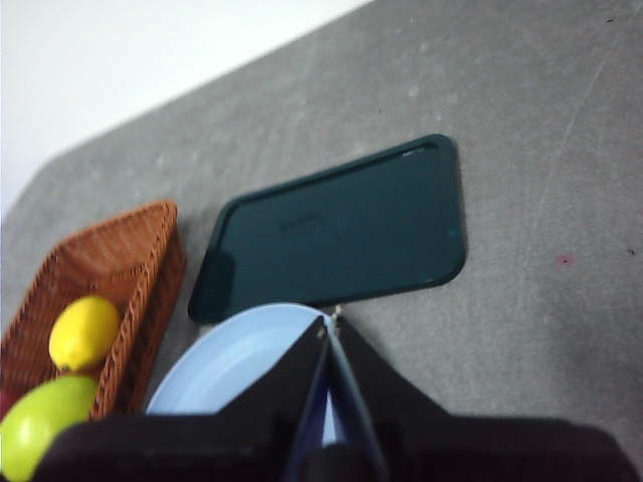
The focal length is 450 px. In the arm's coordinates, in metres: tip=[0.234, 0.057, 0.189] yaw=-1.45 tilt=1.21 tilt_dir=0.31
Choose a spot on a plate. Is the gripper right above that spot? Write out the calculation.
Plate: at (235, 356)
Going straight down, the gripper lands: below the image
Offset right in the image ≈ -0.169 m
Offset up in the image ≈ 0.132 m
Image right, in the arm's axes = (cos(yaw), sin(yaw)) = (cos(-1.45), sin(-1.45)) = (0.121, -0.993)
Image up, in the arm's axes = (-sin(yaw), cos(yaw)) = (0.993, 0.121)
Move = offset right × image right + offset up × image up = -0.169 × (0.121, -0.993) + 0.132 × (0.993, 0.121) = (0.111, 0.184) m
Goal = tip + move = (0.234, 0.057) + (0.111, 0.184) = (0.345, 0.241) m
Length of the move = √(0.111² + 0.184²) = 0.215 m
Lined up (within 0.02 m)? 0.215 ≥ 0.02, so no
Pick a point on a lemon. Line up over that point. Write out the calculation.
Lemon: at (85, 332)
Going straight down, the gripper lands: below the image
Offset right in the image ≈ -0.308 m
Offset up in the image ≈ 0.167 m
Image right, in the arm's axes = (cos(yaw), sin(yaw)) = (cos(-1.45), sin(-1.45)) = (0.121, -0.993)
Image up, in the arm's axes = (-sin(yaw), cos(yaw)) = (0.993, 0.121)
Move = offset right × image right + offset up × image up = -0.308 × (0.121, -0.993) + 0.167 × (0.993, 0.121) = (0.129, 0.326) m
Goal = tip + move = (0.234, 0.057) + (0.129, 0.326) = (0.363, 0.383) m
Length of the move = √(0.129² + 0.326²) = 0.351 m
Lined up to begin with (within 0.02 m)? 0.351 ≥ 0.02, so no
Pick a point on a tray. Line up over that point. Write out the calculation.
Tray: at (336, 232)
Going straight down, the gripper lands: below the image
Offset right in the image ≈ -0.073 m
Offset up in the image ≈ 0.229 m
Image right, in the arm's axes = (cos(yaw), sin(yaw)) = (cos(-1.45), sin(-1.45)) = (0.121, -0.993)
Image up, in the arm's axes = (-sin(yaw), cos(yaw)) = (0.993, 0.121)
Move = offset right × image right + offset up × image up = -0.073 × (0.121, -0.993) + 0.229 × (0.993, 0.121) = (0.219, 0.100) m
Goal = tip + move = (0.234, 0.057) + (0.219, 0.100) = (0.453, 0.157) m
Length of the move = √(0.219² + 0.100²) = 0.241 m
Lined up to begin with (within 0.02 m)? 0.241 ≥ 0.02, so no
